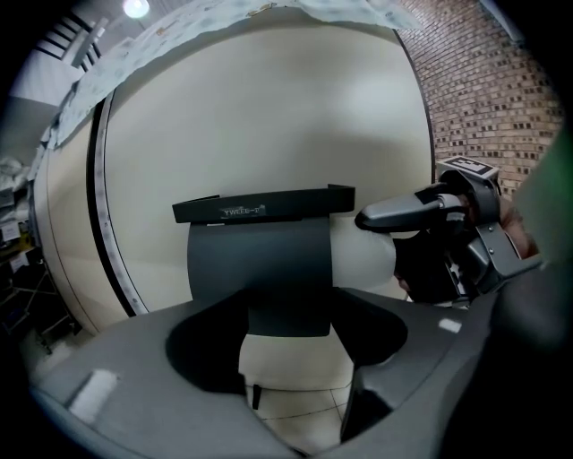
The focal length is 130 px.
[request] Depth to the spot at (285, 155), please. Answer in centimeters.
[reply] Looks like 18.6 cm.
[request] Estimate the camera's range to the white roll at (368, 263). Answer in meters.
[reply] Around 0.109 m.
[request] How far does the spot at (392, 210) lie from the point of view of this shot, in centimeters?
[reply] Somewhere near 9.9 cm.
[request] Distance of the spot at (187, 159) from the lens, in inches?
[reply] Close to 7.6 in.
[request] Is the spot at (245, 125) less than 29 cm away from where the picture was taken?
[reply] Yes
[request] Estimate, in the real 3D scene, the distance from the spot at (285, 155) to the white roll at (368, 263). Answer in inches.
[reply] Roughly 6.9 in in a straight line.
